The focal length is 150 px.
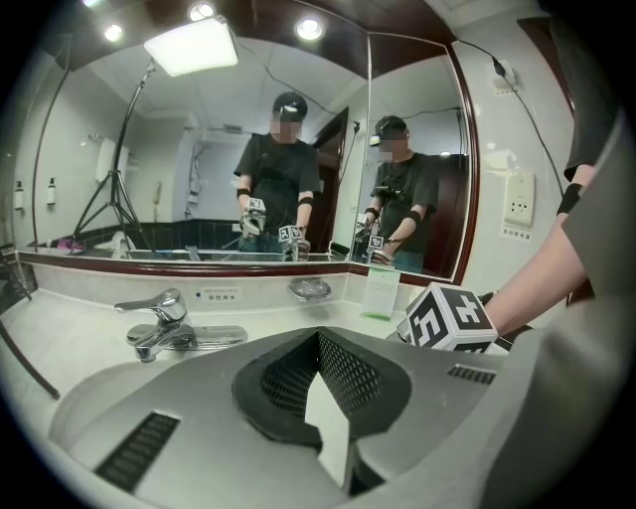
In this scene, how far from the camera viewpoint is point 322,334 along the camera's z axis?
0.319 feet

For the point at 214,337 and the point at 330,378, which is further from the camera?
the point at 214,337

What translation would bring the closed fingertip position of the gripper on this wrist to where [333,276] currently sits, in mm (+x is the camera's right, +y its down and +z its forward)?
(49, 20, 334)

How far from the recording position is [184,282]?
0.930ft

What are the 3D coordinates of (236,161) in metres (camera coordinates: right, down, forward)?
(-1.172, -1.362, 1.884)

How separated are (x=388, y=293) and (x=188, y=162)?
7.944ft

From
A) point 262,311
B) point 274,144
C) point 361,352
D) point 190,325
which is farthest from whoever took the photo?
point 274,144

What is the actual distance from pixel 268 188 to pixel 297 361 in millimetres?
949

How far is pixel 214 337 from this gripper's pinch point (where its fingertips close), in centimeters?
29.0

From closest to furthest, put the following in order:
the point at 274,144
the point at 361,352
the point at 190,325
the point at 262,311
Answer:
the point at 361,352, the point at 190,325, the point at 262,311, the point at 274,144

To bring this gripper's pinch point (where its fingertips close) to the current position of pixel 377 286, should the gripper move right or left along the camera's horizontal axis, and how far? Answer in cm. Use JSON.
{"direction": "right", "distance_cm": 17.3}

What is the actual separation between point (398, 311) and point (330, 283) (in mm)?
245

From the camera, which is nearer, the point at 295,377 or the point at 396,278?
the point at 295,377

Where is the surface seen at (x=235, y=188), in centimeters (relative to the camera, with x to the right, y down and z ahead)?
(-121.3, -98.1, 202.7)

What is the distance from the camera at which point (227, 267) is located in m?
0.322

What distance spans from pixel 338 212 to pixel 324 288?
77.6cm

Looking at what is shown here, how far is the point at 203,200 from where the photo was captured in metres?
1.854

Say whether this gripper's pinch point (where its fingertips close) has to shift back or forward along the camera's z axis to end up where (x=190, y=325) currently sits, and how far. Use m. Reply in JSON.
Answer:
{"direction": "forward", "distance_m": 0.130}

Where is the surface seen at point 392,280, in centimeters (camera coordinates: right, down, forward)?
(22.3, 8.2, 39.9)

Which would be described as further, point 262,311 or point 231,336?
point 262,311

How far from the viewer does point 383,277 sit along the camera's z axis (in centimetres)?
40.8

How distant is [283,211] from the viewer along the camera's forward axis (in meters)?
0.924

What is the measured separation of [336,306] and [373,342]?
1.279 ft

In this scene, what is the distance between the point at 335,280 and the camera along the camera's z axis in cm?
45.2

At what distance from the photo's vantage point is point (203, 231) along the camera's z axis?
6.564 ft

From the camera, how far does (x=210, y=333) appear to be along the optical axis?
260 millimetres

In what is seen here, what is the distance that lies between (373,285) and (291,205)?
2.401 feet
